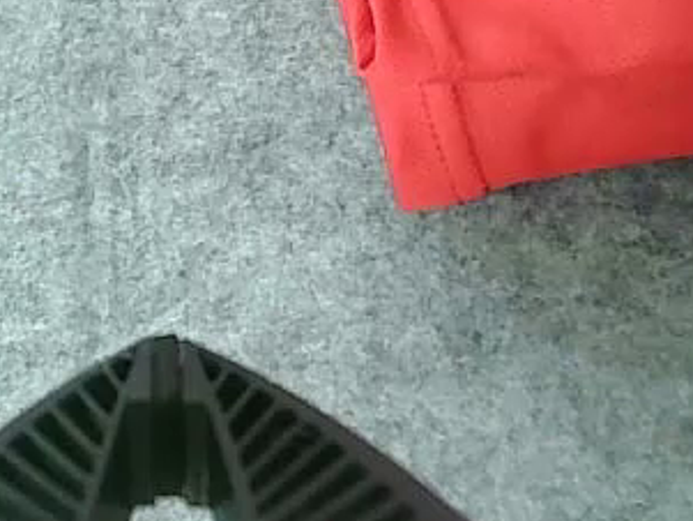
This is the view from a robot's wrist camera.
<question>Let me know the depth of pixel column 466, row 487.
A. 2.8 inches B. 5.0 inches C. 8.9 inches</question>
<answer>C. 8.9 inches</answer>
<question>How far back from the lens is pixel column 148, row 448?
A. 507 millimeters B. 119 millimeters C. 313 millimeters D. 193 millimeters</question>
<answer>B. 119 millimeters</answer>
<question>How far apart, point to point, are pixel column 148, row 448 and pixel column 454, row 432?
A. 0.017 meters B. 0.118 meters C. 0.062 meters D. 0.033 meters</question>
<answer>B. 0.118 meters</answer>
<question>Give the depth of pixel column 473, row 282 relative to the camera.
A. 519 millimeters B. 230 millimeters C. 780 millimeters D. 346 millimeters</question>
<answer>B. 230 millimeters</answer>
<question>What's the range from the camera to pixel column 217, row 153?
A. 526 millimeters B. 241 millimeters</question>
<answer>B. 241 millimeters</answer>
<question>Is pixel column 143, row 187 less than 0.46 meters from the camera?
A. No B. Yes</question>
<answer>B. Yes</answer>
